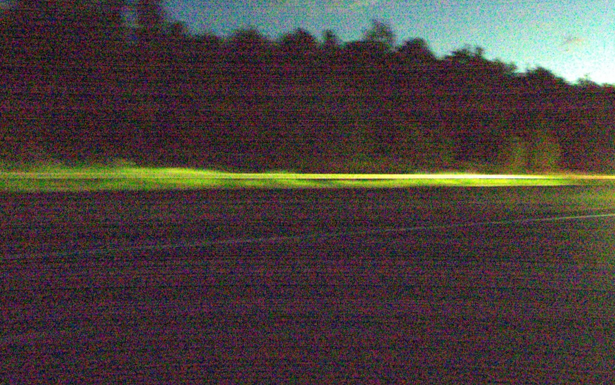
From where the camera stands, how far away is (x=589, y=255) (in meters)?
7.96

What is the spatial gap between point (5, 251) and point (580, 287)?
26.8 feet

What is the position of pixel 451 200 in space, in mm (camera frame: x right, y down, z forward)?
(4158, 204, 13462)

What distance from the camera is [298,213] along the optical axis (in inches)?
425

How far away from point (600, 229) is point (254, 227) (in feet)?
27.3

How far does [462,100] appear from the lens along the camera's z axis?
65.6 m

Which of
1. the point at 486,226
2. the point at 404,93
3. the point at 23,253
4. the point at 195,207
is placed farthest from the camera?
the point at 404,93

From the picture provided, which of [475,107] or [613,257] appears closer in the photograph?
[613,257]

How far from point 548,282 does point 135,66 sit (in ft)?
148

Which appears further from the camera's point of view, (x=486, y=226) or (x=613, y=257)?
(x=486, y=226)

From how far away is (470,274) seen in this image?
647cm

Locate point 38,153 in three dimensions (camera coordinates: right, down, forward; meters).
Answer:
(-17.64, -2.45, 30.15)

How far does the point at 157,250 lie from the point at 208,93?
4166 cm

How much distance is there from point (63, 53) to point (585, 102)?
79259mm

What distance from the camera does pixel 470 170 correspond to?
47892mm

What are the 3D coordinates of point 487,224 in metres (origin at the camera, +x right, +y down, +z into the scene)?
(4.47, 0.76, 11.64)

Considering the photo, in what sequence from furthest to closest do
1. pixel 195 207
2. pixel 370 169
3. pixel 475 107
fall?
pixel 475 107
pixel 370 169
pixel 195 207

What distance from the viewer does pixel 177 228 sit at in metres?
9.30

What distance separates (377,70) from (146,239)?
5210 cm

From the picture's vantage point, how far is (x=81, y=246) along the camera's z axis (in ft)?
25.2

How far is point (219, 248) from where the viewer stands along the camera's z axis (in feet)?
25.6

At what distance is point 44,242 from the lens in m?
7.90

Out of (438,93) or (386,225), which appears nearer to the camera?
(386,225)
